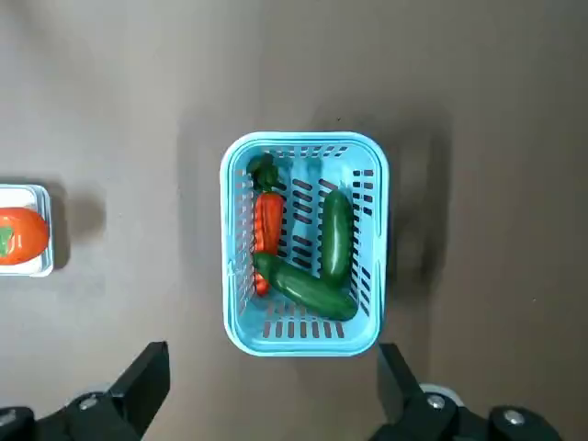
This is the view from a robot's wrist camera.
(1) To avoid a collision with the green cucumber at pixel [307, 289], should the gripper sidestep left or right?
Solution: left
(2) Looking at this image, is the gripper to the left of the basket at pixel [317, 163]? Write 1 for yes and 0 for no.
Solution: 1
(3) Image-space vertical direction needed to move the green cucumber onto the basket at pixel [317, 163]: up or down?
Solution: up
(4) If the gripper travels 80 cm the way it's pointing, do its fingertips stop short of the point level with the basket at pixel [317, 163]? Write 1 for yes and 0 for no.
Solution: 0
